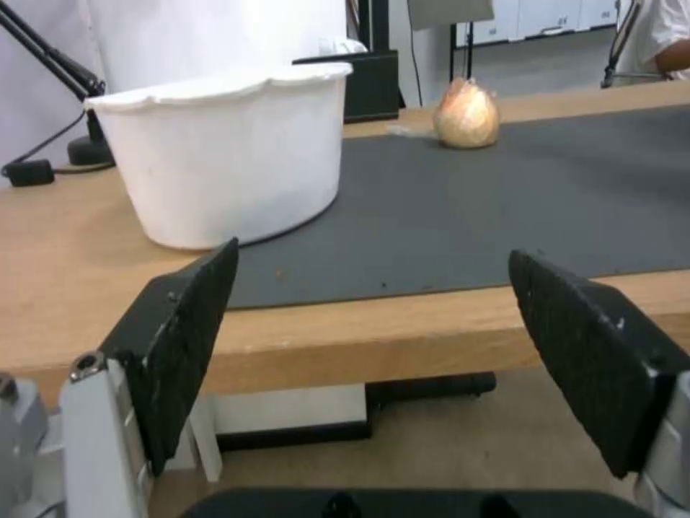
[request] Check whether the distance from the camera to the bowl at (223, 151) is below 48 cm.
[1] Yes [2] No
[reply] [1]
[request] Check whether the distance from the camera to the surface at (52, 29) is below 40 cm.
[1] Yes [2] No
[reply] [2]
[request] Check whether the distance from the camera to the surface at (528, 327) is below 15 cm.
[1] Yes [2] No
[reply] [1]
